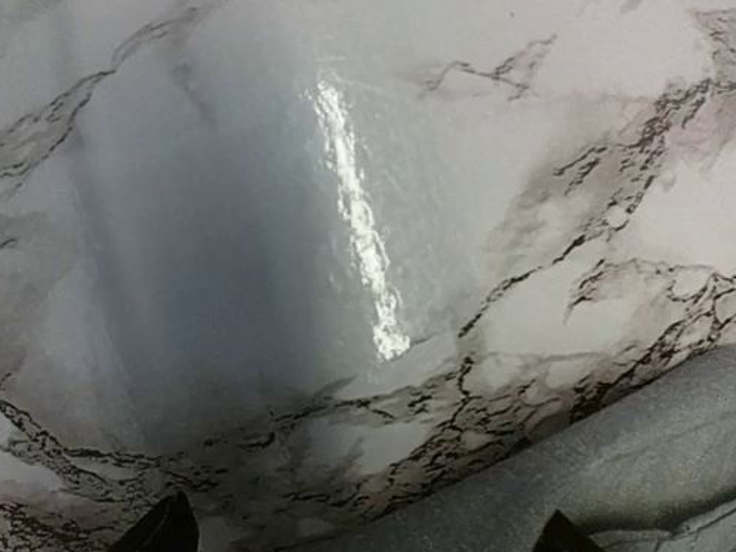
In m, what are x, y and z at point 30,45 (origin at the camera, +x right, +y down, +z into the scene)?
(-0.073, -0.050, 0.083)

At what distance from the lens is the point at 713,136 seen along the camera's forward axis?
108 millimetres

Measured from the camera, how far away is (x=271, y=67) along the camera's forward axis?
9.2cm

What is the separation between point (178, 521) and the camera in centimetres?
8.6

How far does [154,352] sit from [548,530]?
8.3cm

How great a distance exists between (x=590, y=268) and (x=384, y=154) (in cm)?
5.3

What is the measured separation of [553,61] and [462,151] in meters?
0.031

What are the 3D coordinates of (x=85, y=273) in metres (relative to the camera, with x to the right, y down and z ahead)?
(-0.058, 0.000, 0.091)

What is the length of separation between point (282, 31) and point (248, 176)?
31 mm

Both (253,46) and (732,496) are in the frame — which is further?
(732,496)

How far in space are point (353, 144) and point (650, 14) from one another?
0.283ft

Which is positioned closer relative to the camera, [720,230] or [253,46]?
[253,46]

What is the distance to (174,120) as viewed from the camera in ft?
0.296

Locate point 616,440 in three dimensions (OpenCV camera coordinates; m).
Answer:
(0.058, 0.038, 0.103)

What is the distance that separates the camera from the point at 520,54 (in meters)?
0.098

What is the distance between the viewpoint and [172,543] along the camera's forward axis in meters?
0.080

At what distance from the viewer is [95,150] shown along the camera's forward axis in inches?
3.48

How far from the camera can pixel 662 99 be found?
0.104 m

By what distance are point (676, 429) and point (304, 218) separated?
105 millimetres

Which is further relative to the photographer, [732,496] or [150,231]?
[732,496]

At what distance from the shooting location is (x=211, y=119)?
0.299 ft
